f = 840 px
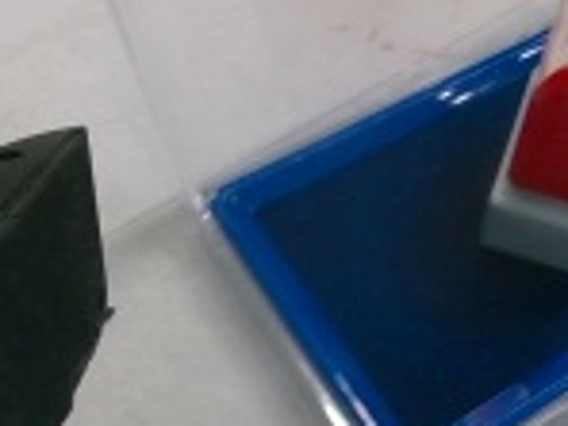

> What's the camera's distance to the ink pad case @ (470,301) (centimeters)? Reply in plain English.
Maybe 18.0 centimetres.
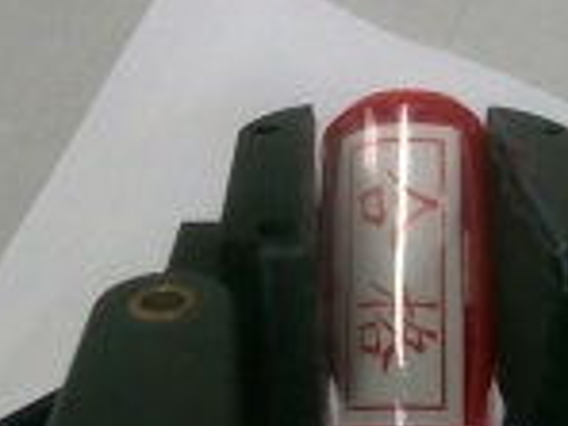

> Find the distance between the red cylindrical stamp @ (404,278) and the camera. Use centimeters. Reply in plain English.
Depth: 10.2 centimetres.
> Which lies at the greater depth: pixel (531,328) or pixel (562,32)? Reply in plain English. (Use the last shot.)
Pixel (562,32) is deeper.
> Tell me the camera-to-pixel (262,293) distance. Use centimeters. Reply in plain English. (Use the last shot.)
Roughly 8.5 centimetres from the viewpoint.
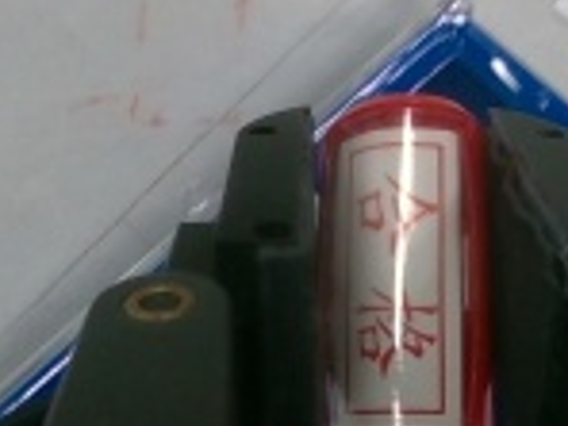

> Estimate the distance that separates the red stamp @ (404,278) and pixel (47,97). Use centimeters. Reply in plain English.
11.3 centimetres
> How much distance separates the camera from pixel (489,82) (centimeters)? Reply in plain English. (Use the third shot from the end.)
The camera is 21.4 centimetres from pixel (489,82).
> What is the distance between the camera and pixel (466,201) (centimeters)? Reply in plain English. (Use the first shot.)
That's 19.5 centimetres.
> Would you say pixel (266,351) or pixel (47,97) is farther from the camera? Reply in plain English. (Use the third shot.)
My answer is pixel (47,97).
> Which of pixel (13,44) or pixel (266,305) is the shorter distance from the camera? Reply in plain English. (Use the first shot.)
Pixel (266,305) sits closer.
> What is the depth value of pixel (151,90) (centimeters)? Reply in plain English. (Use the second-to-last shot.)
Approximately 15.2 centimetres.
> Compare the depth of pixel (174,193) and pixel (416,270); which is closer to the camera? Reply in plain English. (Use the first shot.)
Going with pixel (416,270).
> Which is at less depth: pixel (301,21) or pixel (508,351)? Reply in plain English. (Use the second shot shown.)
It looks like pixel (508,351) is nearer.
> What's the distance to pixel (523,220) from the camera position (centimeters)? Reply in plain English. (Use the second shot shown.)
It's 9.3 centimetres away.
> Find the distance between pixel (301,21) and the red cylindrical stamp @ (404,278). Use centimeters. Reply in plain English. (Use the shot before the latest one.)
About 6.9 centimetres.
